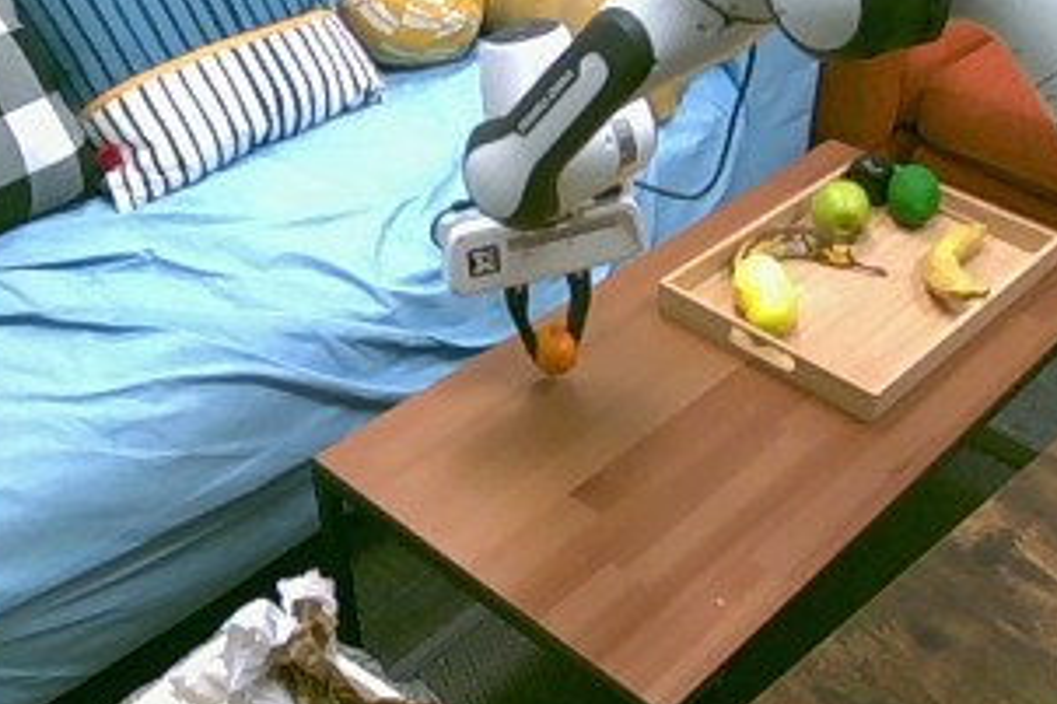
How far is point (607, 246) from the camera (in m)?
1.37
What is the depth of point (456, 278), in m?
1.33
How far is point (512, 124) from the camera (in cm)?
112.5
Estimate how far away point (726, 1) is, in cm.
99.5
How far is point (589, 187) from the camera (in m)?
1.18
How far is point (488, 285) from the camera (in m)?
1.35
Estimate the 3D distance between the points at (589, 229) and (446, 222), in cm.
14.1
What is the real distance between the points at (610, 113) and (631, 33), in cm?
7.0
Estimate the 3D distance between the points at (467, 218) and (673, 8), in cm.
38.0
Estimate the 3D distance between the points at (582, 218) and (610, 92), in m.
0.30
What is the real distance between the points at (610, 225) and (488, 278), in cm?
13.0
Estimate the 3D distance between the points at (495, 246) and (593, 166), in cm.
19.6
